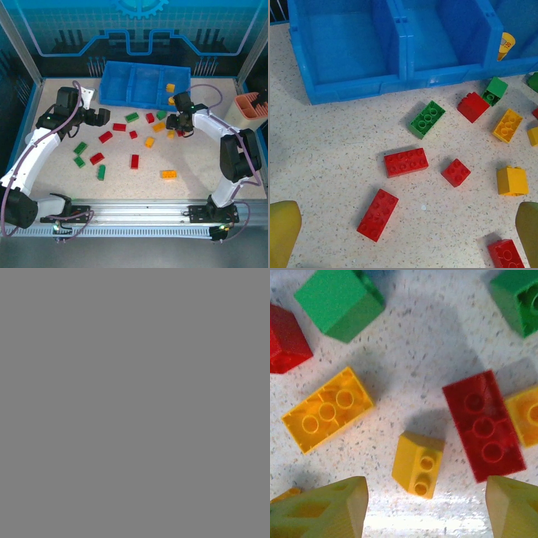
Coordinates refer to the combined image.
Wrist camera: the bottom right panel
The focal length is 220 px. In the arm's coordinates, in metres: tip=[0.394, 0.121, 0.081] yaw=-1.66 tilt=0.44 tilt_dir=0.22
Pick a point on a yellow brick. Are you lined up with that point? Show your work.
Yellow brick: pixel (416, 462)
Spot straight below the gripper: (435, 462)
Error right in the picture ≈ -0.011 m
Error up in the picture ≈ -0.001 m
Picture right, in the arm's axes = (cos(yaw), sin(yaw)) = (cos(-1.66), sin(-1.66)) = (-0.089, -0.996)
Picture up, in the arm's axes = (-sin(yaw), cos(yaw)) = (0.996, -0.089)
Move = error right × picture right + error up × picture up = -0.011 × (-0.089, -0.996) + (-0.001) × (0.996, -0.089) = (0.000, 0.011) m
New position = tip + move = (0.394, 0.121) + (0.000, 0.011) = (0.394, 0.132) m
Distance to move = √(0.000² + 0.011²) = 0.011 m
Lined up (within 0.02 m)? 0.011 < 0.02, so yes
